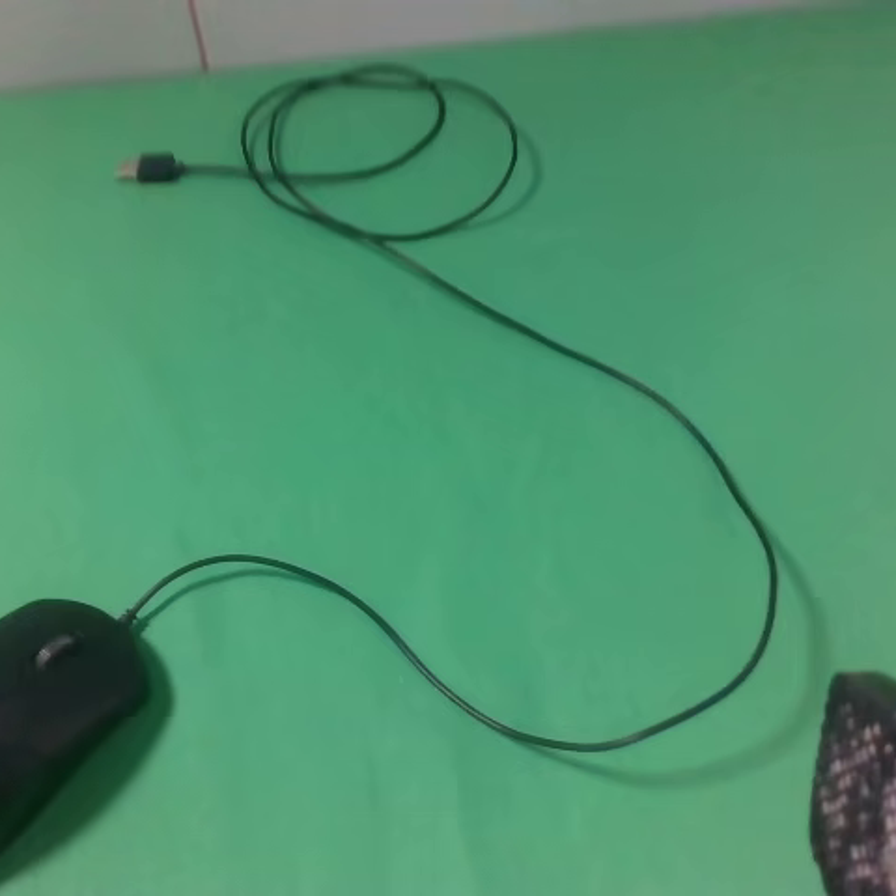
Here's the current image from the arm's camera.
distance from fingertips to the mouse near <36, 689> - 29 centimetres.
